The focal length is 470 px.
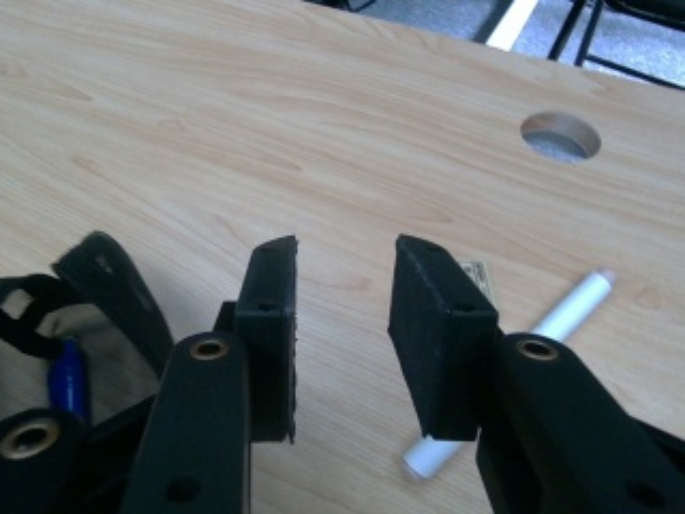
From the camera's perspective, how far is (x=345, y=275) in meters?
0.252

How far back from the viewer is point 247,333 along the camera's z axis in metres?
0.074

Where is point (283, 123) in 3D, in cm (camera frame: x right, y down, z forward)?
(-4.2, -9.3, 32.2)

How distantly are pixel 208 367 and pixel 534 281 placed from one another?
224 millimetres

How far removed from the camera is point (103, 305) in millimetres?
157

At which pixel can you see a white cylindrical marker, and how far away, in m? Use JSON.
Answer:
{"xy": [574, 307], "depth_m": 0.233}

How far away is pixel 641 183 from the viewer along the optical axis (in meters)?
0.298

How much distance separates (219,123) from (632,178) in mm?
268

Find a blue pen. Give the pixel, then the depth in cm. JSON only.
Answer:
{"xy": [67, 388], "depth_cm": 19.9}

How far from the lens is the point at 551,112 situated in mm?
336

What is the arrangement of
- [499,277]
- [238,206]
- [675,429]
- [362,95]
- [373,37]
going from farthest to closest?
[373,37] > [362,95] > [238,206] > [499,277] > [675,429]

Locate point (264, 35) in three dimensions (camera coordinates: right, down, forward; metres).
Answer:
(-0.067, -0.187, 0.387)

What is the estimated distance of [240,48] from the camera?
1.233 ft

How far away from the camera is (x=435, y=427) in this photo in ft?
0.268

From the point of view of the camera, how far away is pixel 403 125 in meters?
0.324

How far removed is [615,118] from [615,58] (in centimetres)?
133.0

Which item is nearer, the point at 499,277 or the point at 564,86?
the point at 499,277

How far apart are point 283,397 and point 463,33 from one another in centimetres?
160.4

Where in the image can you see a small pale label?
(480, 277)

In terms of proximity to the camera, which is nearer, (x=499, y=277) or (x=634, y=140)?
(x=499, y=277)
